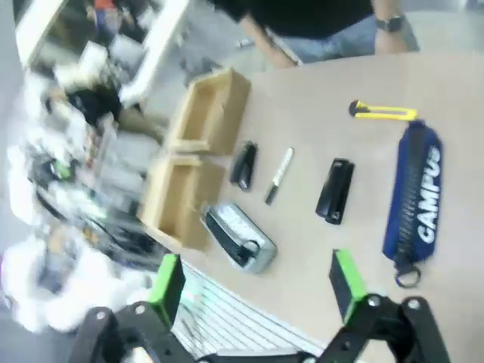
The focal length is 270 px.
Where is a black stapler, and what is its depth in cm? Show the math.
Pixel: (331, 202)
Edge pixels: (327, 221), (342, 159)
Span in pixels = √((342 - 327)² + (221 - 159)²) = 64 px
Real span ≈ 11.7 cm
Depth = focal length × real span / span in pixels = 270 × 11.7 / 64 = 49.4 cm
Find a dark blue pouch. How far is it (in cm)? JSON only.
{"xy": [411, 234], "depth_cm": 31.2}
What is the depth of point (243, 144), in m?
0.700
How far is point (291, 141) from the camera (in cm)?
62.5
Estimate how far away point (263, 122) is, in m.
0.713
